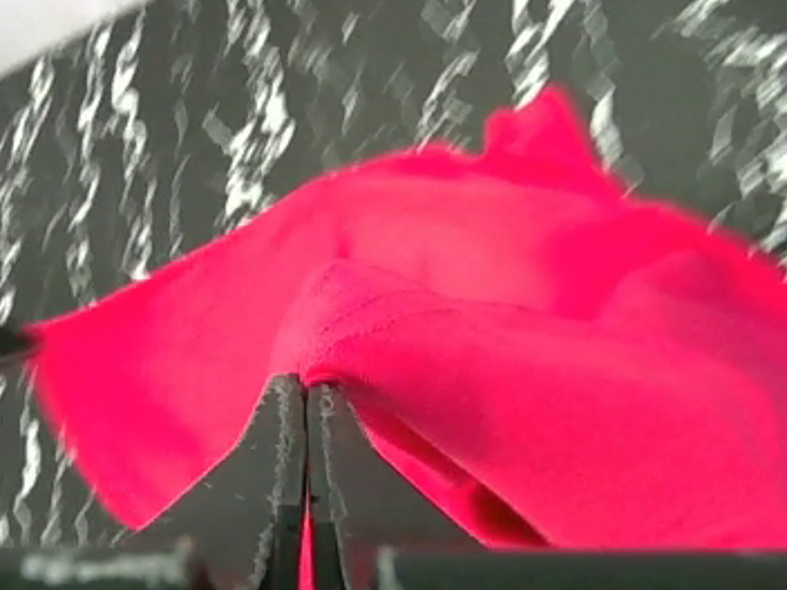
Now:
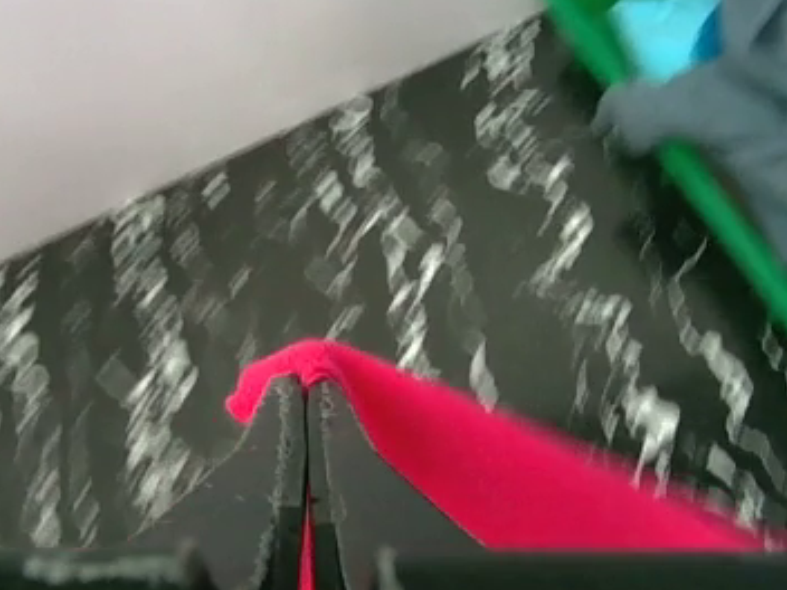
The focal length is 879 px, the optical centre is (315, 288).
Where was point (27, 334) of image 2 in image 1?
[131, 89]
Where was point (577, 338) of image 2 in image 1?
[724, 82]
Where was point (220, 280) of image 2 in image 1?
[330, 26]
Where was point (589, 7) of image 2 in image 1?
out of view
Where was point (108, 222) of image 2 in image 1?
out of view
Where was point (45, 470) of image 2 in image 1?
[146, 217]
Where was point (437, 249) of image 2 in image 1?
out of view
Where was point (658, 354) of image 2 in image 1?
out of view
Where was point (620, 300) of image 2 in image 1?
[786, 39]
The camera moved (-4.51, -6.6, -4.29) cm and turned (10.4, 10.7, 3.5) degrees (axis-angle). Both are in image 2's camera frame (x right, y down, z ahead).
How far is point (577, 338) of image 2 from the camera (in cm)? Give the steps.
Match in image 1: (724, 82)
Lens distortion: small
With the camera's turn undone = (724, 82) rotated by (-10.4, -10.7, -3.5) degrees = (523, 236)
Shift in y = 236 - 338 = -102 px
Pixels from centre = 236 - 288 = -52 px
Depth = (focal length * move down - pixels from centre * move ahead) / shift = (879 * (-6.6) - (-52) * (-4.29)) / (-102) = (-5801.4 - 223.08) / (-102) = -6024.48 / (-102) = 59.1 cm
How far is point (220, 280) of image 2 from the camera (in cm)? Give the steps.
Match in image 1: (330, 26)
Lens distortion: small
With the camera's turn undone = (330, 26) rotated by (-10.4, -10.7, -3.5) degrees = (156, 195)
Shift in y = 195 - 280 = -85 px
Pixels from centre = 195 - 288 = -93 px
Depth = (focal length * move down - pixels from centre * move ahead) / shift = (879 * (-6.6) - (-93) * (-4.29)) / (-85) = (-5801.4 - 398.97) / (-85) = -6200.37 / (-85) = 72.9 cm
